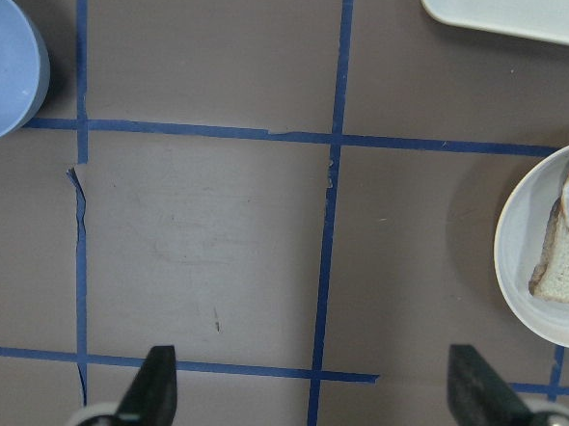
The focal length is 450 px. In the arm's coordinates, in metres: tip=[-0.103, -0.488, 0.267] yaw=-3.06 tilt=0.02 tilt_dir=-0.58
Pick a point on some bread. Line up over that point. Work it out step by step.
Bread: at (555, 280)
Spot straight below the gripper: (293, 227)
Offset right in the picture ≈ 0.243 m
Offset up in the picture ≈ -0.051 m
Picture right, in the arm's axes = (cos(yaw), sin(yaw)) = (cos(-3.06), sin(-3.06)) = (-0.997, -0.082)
Picture up, in the arm's axes = (-sin(yaw), cos(yaw)) = (0.082, -0.997)
Move = offset right × picture right + offset up × picture up = 0.243 × (-0.997, -0.082) + (-0.051) × (0.082, -0.997) = (-0.246, 0.031) m
Target = tip + move = (-0.103, -0.488) + (-0.246, 0.031) = (-0.349, -0.457) m
Distance to move = √((-0.246)² + 0.031²) = 0.248 m
Lined up before the move (within 0.02 m)? 0.248 ≥ 0.02, so no
